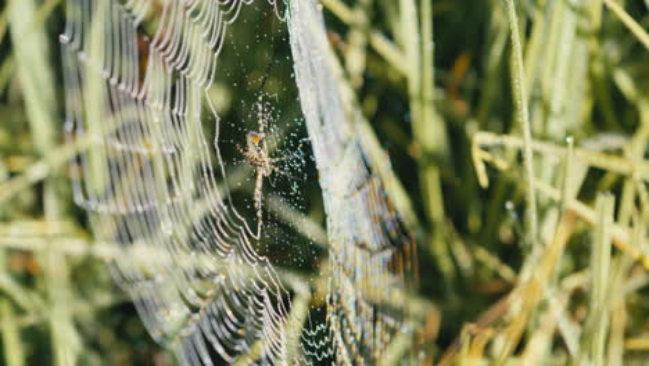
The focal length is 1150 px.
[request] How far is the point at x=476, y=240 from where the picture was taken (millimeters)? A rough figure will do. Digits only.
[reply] 342
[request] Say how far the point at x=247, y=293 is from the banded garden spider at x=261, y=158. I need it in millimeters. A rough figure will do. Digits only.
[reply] 44
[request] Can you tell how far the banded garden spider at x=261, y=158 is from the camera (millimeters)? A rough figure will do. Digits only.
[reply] 314
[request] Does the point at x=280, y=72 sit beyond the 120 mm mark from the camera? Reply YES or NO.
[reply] YES
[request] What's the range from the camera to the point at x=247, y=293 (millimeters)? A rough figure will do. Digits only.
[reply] 333
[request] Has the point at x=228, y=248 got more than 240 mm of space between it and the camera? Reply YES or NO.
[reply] YES
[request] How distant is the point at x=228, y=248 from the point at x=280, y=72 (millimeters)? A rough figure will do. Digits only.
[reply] 68
